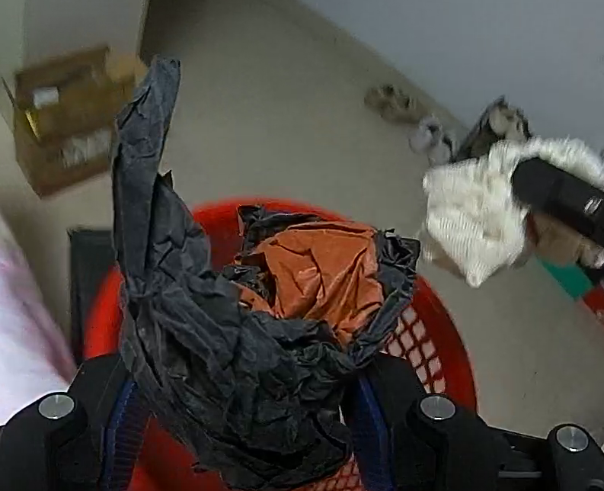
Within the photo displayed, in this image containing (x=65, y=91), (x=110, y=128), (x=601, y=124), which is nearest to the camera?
(x=65, y=91)

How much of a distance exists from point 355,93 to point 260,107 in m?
0.461

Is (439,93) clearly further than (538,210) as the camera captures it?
Yes

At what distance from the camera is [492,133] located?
147.0cm

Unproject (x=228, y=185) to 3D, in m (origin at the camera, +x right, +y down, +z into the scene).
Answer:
(-0.189, -0.153, 1.189)

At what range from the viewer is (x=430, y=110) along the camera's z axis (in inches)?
69.73

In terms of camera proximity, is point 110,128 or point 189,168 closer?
point 110,128

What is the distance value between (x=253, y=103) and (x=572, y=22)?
115.5 cm

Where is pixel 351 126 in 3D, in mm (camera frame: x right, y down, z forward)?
(175, -404, 1568)

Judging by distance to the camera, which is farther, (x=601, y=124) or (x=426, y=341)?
(x=601, y=124)

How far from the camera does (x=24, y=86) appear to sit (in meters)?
0.841

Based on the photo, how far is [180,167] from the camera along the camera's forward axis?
116.9 centimetres

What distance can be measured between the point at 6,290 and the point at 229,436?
144 mm

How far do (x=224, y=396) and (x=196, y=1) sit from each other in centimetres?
206.1

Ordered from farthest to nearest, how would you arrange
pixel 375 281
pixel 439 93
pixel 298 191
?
pixel 439 93
pixel 298 191
pixel 375 281

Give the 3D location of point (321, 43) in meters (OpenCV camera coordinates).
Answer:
(0.098, -0.863, 1.897)

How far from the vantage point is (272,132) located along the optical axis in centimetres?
139.0

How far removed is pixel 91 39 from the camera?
91.2cm

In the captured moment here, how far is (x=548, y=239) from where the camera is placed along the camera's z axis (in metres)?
0.153

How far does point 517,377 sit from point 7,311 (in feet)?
4.222

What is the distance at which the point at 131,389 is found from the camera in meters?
0.082

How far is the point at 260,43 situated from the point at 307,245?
181.4 centimetres

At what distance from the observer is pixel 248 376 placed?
2.99 inches
